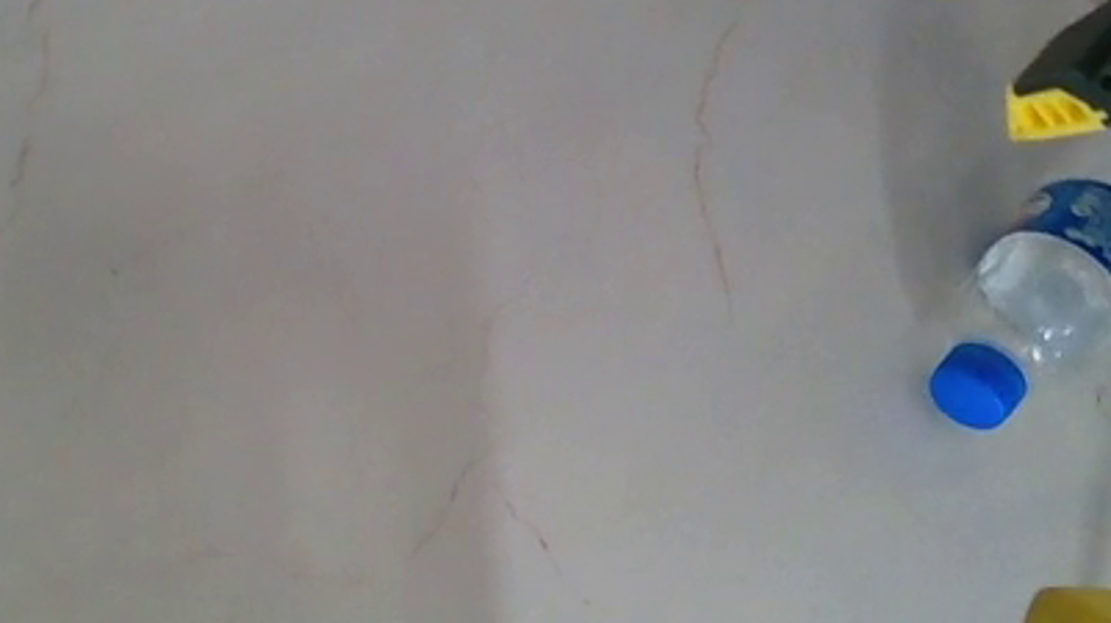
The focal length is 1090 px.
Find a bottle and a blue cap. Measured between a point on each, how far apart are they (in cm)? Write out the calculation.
Bottle: at (1059, 281), depth ≈ 43.0 cm
Blue cap: at (979, 386), depth ≈ 40.8 cm
Difference in the image plane ≈ 5.8 cm
Depth difference = 43.0 - 40.8 = 2.2 cm
Total distance = √(difference in the image plane² + depth difference²) = √(5.8² + 2.2²) = 6.2 cm
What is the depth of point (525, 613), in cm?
34.7
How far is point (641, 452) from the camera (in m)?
0.383
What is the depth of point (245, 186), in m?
0.377
